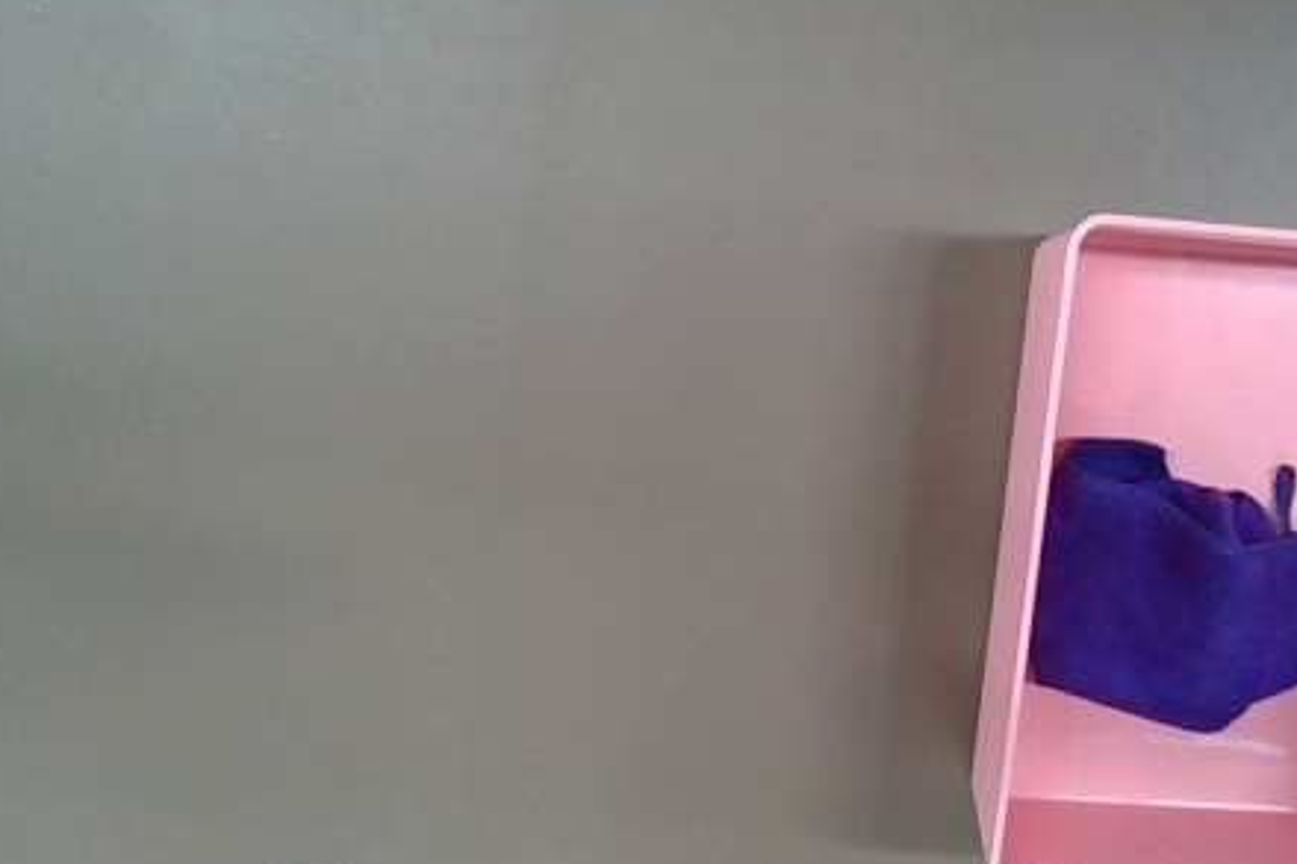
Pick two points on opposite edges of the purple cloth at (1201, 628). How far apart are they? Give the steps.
True size ~ 12.3 cm
Opposite edges: (1185, 726), (1226, 490)
Size in pixels = sqrt((1226 - 1185)**2 + (726 - 490)**2) = 240 px
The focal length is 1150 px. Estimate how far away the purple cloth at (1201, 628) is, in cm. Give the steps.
Depth = focal length * true size / size in pixels = 1150 * 12.3 / 240 = 58.9 cm
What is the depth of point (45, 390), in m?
0.577
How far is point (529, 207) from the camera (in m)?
0.556
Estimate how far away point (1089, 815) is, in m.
0.614
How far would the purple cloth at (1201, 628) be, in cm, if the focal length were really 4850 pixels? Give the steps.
Depth = focal length * true size / size in pixels = 4850 * 12.3 / 240 = 248.6 cm
